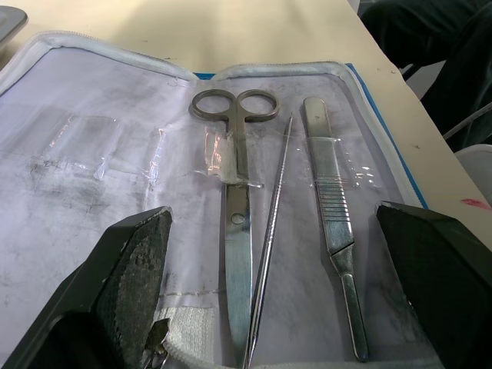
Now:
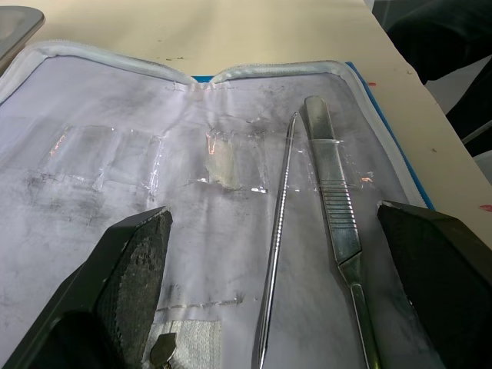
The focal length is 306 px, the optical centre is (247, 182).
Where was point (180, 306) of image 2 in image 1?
[175, 293]
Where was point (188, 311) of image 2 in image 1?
[183, 299]
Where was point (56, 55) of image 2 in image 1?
[61, 46]
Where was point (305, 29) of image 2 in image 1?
[307, 31]
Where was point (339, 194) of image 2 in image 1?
[334, 189]
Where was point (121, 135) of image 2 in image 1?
[124, 127]
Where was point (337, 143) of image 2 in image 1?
[334, 141]
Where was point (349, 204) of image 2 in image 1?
[343, 198]
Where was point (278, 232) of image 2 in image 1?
[272, 225]
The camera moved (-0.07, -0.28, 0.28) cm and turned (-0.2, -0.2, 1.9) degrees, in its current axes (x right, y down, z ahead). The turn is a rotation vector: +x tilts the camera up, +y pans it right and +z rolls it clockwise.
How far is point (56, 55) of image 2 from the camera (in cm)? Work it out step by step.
Same point in image 1: (61, 46)
Lens distortion: small
Without the rotation = (61, 46) rotated by (0.2, 0.2, -1.9) degrees = (58, 51)
Disparity in y = 51 − 55 = -4 px, too small to triangulate
Depth by eye ≈ 17.6 cm
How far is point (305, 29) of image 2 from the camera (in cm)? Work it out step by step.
Same point in image 1: (307, 31)
Lens distortion: small
Without the rotation = (307, 31) rotated by (0.2, 0.2, -1.9) degrees = (303, 28)
Disparity in x = 303 − 305 = -2 px, too small to triangulate
Depth by eye ≈ 24.3 cm
